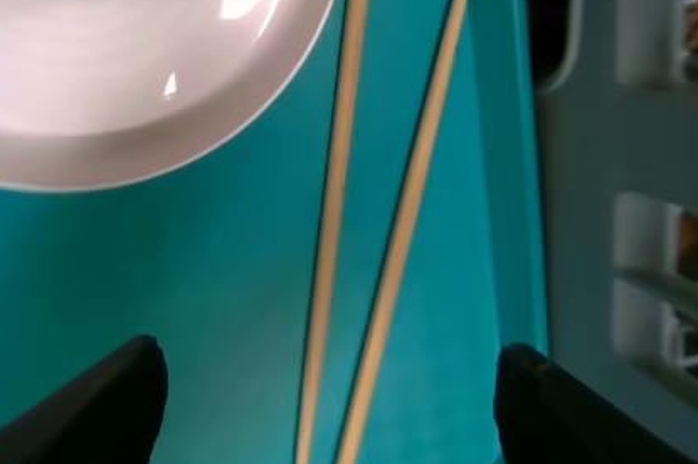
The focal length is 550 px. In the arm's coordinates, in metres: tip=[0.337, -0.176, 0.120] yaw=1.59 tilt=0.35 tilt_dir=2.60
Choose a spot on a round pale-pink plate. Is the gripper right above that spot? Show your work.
Round pale-pink plate: at (59, 17)
Spot straight below the gripper: (271, 206)
Error right in the image ≈ -0.072 m
Error up in the image ≈ 0.069 m
Image right, in the arm's axes = (cos(yaw), sin(yaw)) = (cos(1.59), sin(1.59)) = (-0.019, 1.000)
Image up, in the arm's axes = (-sin(yaw), cos(yaw)) = (-1.000, -0.019)
Move = error right * image right + error up * image up = -0.072 * (-0.019, 1.000) + 0.069 * (-1.000, -0.019) = (-0.068, -0.073) m
New position = tip + move = (0.337, -0.176) + (-0.068, -0.073) = (0.269, -0.249) m
Length of the move = sqrt((-0.068)^2 + (-0.073)^2) = 0.100 m
Lined up (within 0.02 m)? 0.100 >= 0.02, so no
